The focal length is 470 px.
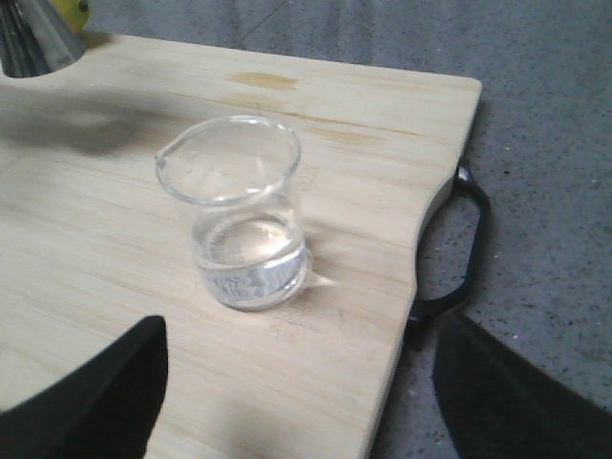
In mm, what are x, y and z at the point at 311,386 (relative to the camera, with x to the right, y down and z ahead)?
(1, 57, 161)

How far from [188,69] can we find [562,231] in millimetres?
267

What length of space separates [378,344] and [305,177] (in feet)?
0.34

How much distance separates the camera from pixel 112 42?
38.7 cm

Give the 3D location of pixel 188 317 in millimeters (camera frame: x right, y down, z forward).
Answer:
(-48, 39, 186)

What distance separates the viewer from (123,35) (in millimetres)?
395

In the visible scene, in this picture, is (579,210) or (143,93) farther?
(143,93)

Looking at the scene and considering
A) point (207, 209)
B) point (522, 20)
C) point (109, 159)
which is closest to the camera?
point (207, 209)

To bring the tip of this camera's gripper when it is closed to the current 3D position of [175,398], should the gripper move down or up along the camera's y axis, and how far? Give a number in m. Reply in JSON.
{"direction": "down", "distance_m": 0.030}

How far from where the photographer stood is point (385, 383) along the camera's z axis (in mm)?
160

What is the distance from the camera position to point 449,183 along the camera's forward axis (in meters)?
0.24

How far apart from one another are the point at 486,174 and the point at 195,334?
0.18 meters

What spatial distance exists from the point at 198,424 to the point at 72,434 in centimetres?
9.2

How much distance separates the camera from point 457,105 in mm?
282

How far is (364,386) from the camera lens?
159 millimetres

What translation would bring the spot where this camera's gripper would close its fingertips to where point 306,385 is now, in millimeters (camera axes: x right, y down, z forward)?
(-2, 25, 44)

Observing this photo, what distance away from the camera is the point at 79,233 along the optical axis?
0.741 feet

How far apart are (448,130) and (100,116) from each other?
0.714 ft

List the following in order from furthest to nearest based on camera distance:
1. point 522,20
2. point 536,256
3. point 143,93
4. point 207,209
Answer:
point 522,20 → point 143,93 → point 536,256 → point 207,209

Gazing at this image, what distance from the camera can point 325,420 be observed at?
152 millimetres

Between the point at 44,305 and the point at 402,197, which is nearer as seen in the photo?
the point at 44,305

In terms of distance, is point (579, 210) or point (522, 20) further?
point (522, 20)

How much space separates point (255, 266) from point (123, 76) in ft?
0.79

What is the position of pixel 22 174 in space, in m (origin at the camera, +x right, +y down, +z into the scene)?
(-0.161, -0.025, 0.265)

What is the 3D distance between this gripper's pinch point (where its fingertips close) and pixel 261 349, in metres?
0.06

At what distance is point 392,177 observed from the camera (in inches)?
9.40

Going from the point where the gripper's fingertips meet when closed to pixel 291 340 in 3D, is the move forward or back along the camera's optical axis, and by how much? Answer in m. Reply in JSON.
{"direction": "forward", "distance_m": 0.057}
